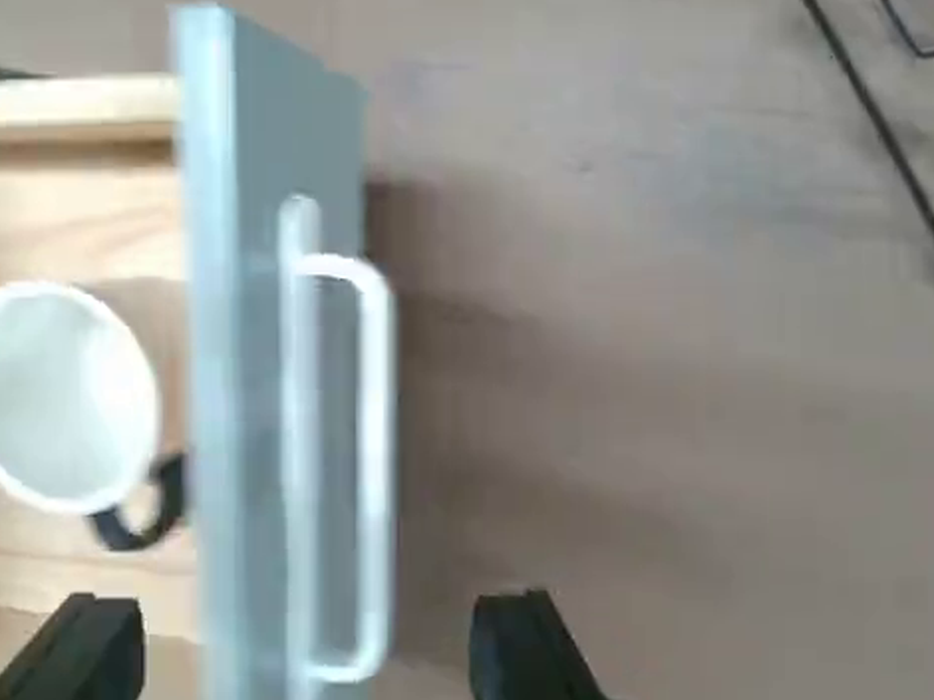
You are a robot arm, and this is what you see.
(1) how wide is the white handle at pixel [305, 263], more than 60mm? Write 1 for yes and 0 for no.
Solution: 0
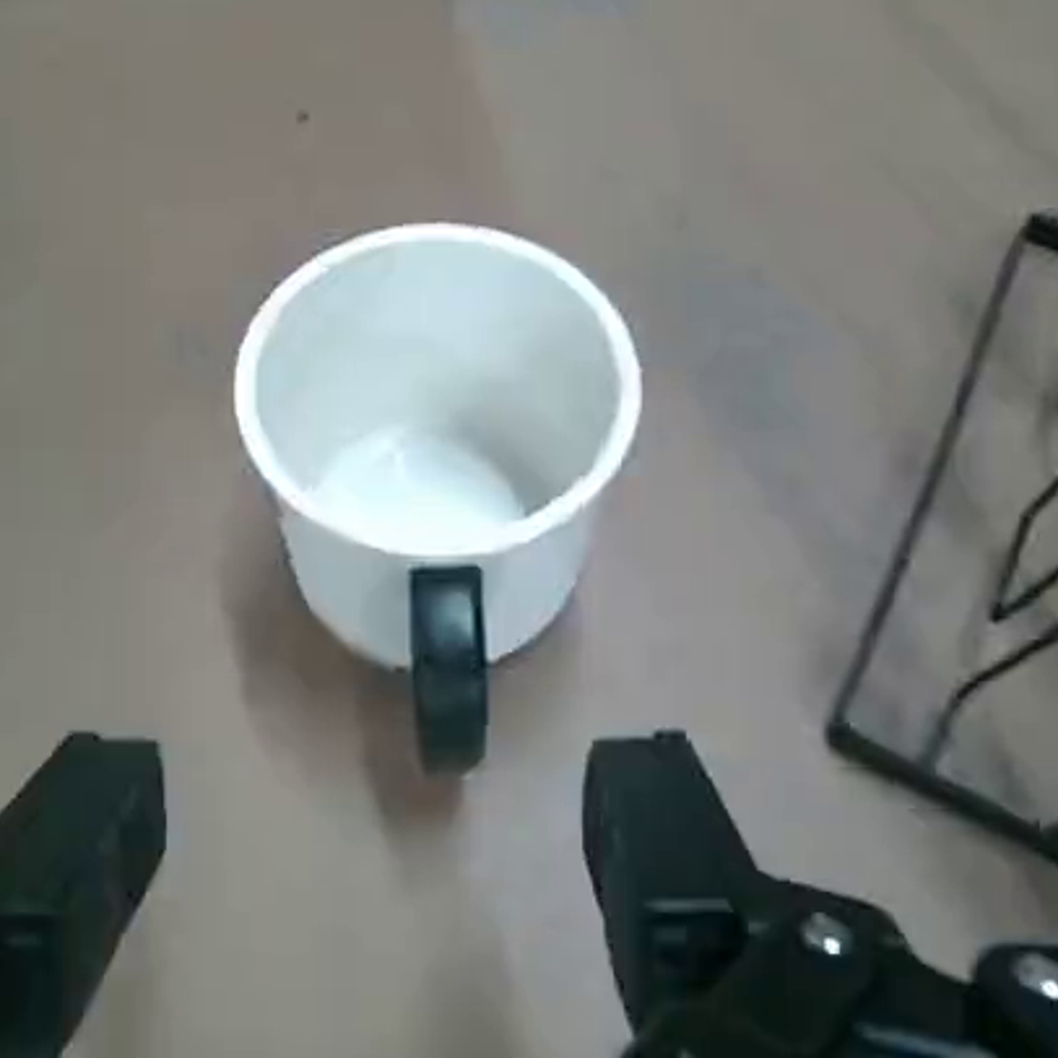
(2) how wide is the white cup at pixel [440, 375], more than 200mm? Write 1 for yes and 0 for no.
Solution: 0
